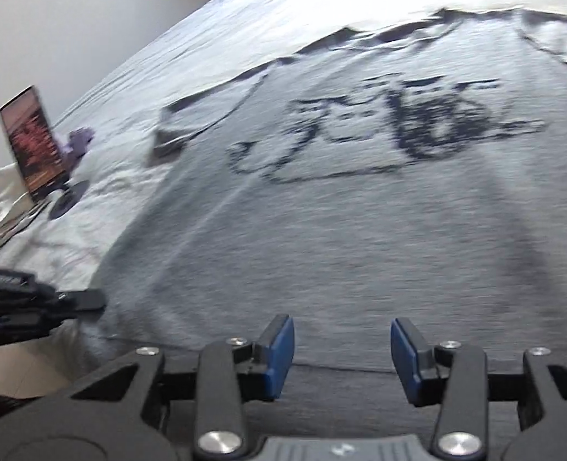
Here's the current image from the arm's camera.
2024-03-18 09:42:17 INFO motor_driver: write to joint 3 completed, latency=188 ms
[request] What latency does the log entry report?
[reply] 188 ms
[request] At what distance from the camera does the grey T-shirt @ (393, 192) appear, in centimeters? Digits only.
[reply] 28.8
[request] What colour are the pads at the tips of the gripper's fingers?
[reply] The pads at the fingertips are blue.
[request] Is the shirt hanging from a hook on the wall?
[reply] No, the shirt is not hanging; it is spread out flat on a pale cloth surface.
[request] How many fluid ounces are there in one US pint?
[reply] 16 US fluid ounces
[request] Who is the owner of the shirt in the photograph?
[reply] The photograph cannot show that.
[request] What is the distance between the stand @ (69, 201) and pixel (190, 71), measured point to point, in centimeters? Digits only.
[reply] 37.2
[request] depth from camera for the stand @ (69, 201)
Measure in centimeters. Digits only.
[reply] 57.9
